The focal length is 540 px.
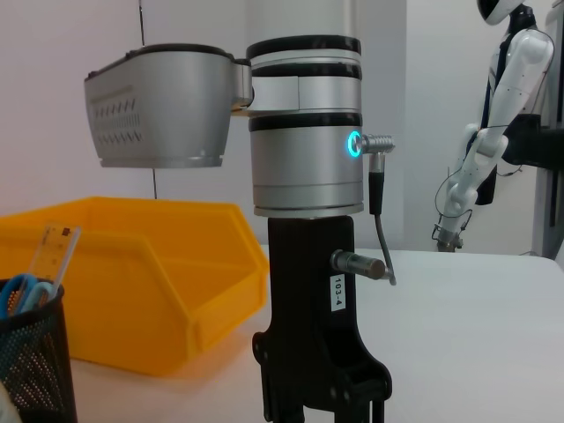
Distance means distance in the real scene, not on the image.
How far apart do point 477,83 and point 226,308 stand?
2.024m

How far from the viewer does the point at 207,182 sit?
0.860m

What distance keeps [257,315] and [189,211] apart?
0.126 meters

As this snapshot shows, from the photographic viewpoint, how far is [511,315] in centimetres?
52.9

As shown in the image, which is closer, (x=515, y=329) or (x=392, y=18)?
(x=515, y=329)

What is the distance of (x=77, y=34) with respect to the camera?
2.265 feet

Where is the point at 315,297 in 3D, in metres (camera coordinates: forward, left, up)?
(0.229, -0.017, -0.036)

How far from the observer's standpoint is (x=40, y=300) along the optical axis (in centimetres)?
33.0

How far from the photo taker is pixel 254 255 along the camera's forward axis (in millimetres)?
519

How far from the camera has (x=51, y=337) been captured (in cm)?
31.4

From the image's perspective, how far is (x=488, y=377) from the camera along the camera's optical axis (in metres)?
0.413

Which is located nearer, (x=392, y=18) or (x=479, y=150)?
(x=392, y=18)

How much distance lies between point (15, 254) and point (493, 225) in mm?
2239

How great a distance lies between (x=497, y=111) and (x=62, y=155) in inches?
61.68

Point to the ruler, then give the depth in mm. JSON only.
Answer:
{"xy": [53, 252], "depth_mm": 340}

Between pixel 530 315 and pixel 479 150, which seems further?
pixel 479 150

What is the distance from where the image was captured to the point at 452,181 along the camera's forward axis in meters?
2.001

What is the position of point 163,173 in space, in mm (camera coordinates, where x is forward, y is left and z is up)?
(876, 184, 67)
